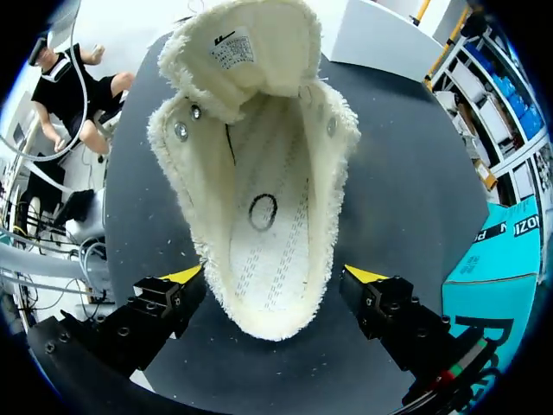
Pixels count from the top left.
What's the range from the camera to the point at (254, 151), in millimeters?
Its depth is about 167 mm.
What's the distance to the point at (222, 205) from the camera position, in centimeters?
13 cm or so.
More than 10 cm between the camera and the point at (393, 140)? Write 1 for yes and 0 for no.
1
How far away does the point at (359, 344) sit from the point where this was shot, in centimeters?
Estimated at 13 cm.
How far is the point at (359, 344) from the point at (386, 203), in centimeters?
That's roughly 15 cm.
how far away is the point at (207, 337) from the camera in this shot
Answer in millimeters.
Approximately 123 mm.
